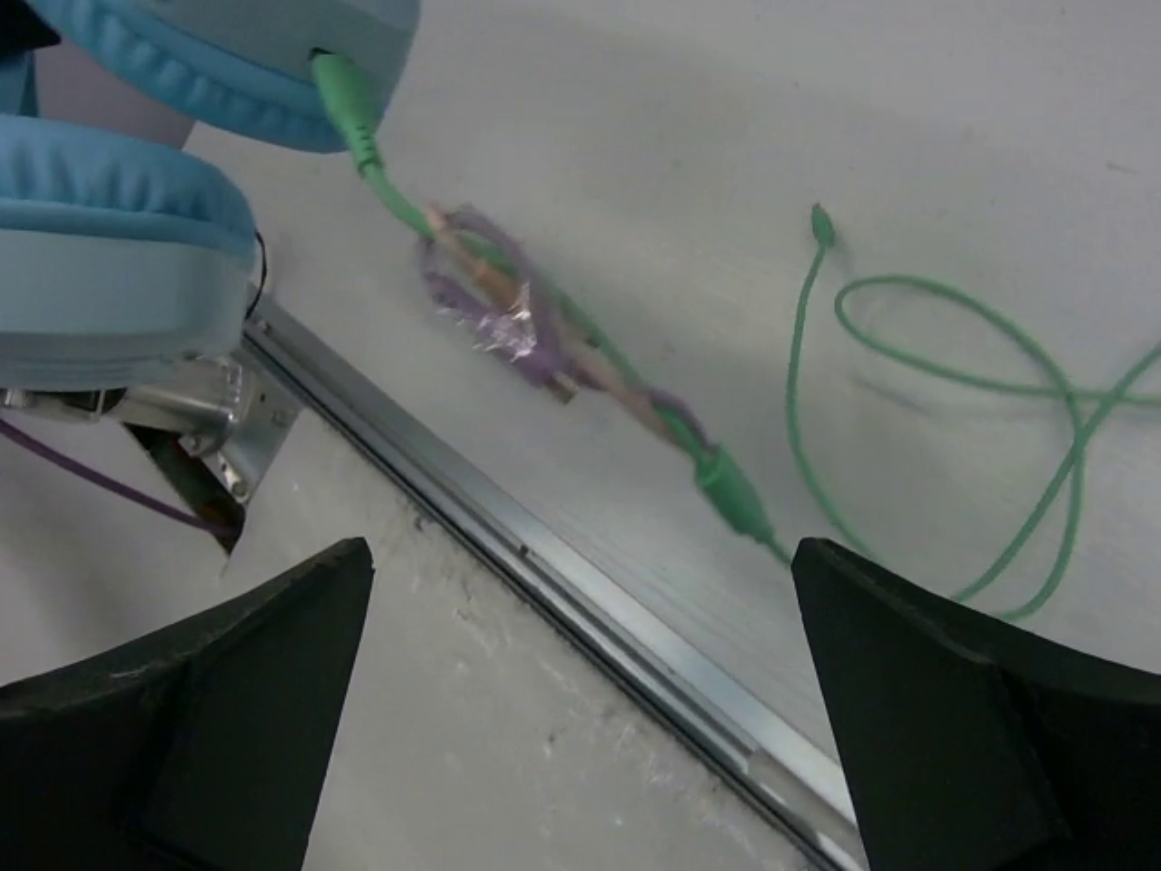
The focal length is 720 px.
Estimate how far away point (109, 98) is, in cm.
63.4
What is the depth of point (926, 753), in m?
0.094
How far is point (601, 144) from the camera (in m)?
0.419
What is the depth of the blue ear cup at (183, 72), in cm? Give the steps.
Actual size ~ 1.6 cm
Endpoints: (169, 104), (199, 40)
Size in the image = sqrt((199 - 169)**2 + (104 - 40)**2) = 71 px
Depth = focal length * actual size / size in the image = 720 * 1.6 / 71 = 16.2 cm
